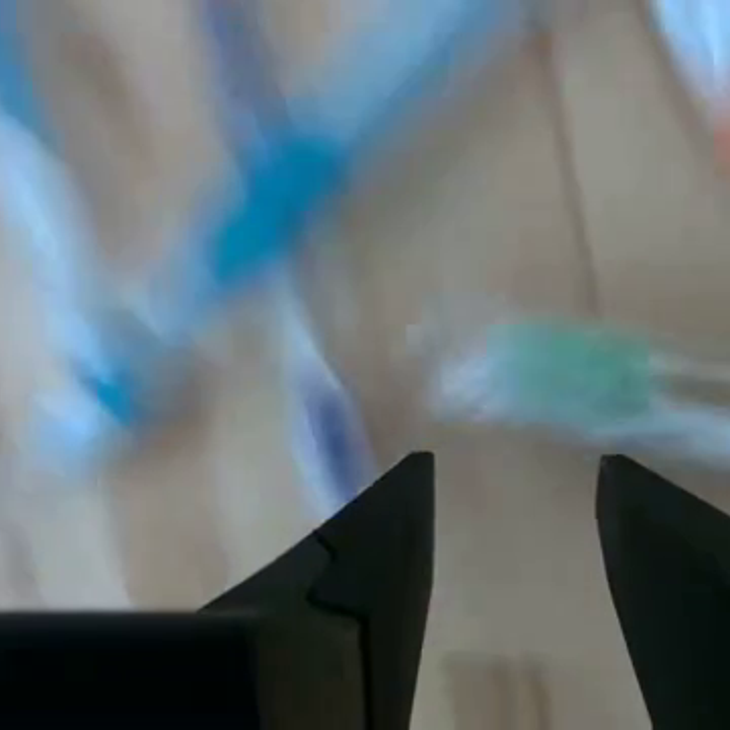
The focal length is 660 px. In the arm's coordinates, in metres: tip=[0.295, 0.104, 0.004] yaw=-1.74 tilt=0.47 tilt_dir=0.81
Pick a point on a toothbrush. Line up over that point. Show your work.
Toothbrush: pixel (568, 378)
Going straight down, the gripper lands at: (542, 457)
Gap right in the image ≈ 0.005 m
Gap up in the image ≈ 0.015 m
Image right, in the arm's axes = (cos(yaw), sin(yaw)) = (cos(-1.74), sin(-1.74)) = (-0.168, -0.986)
Image up, in the arm's axes = (-sin(yaw), cos(yaw)) = (0.986, -0.168)
Move = gap right * image right + gap up * image up = 0.005 * (-0.168, -0.986) + 0.015 * (0.986, -0.168) = (0.014, -0.007) m
Target = tip + move = (0.295, 0.104) + (0.014, -0.007) = (0.309, 0.097) m
Distance to move = sqrt(0.014^2 + (-0.007)^2) = 0.016 m
Lined up before the move (within 0.02 m)? 0.016 < 0.02, so yes
